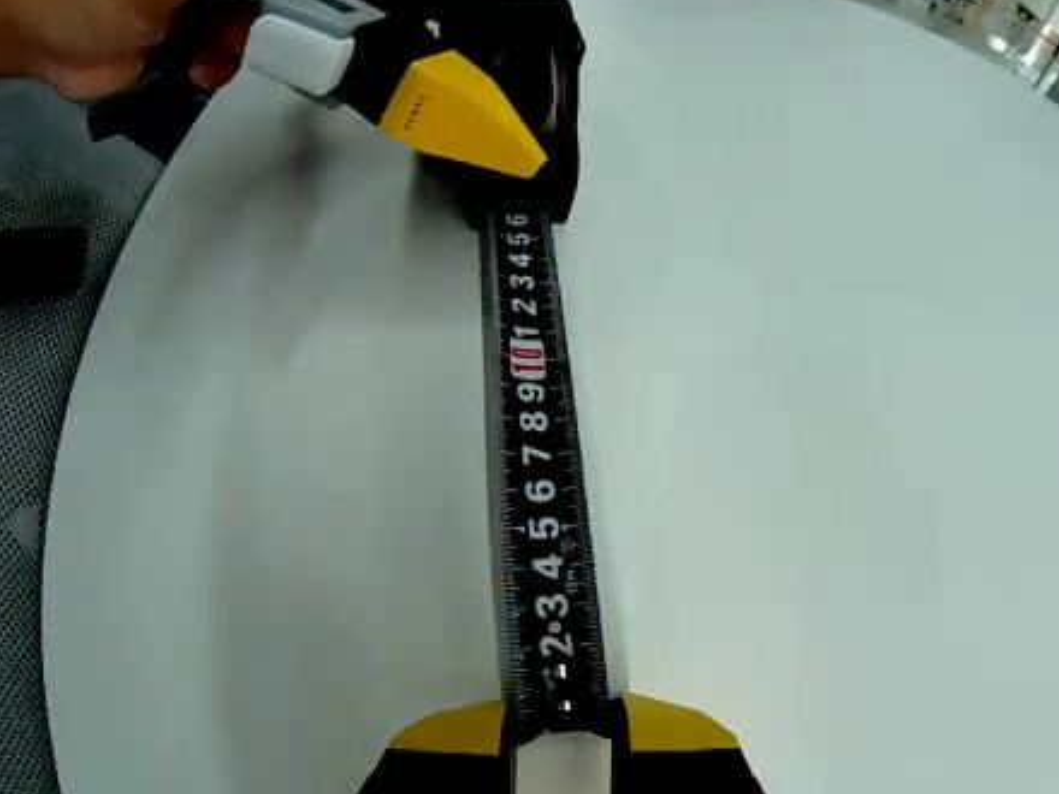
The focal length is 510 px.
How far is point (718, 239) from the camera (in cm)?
17.8
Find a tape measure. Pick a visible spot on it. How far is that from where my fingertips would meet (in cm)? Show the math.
Where the fingertips would meet: at (582, 678), depth ≈ 12.5 cm
Tape measure: at (545, 557), depth ≈ 11.9 cm
Forward = object depth - fingertip depth = 11.9 - 12.5 = -0.6 cm
Right of the fingertips ≈ -0.9 cm
Down from the fingertips ≈ -3.5 cm
Distance = sqrt(forward^2 + right^2 + down^2) = sqrt((-0.6)^2 + (-0.9)^2 + (-3.5)^2) = 3.7 cm
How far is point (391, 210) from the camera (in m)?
0.183
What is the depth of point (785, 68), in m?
0.229
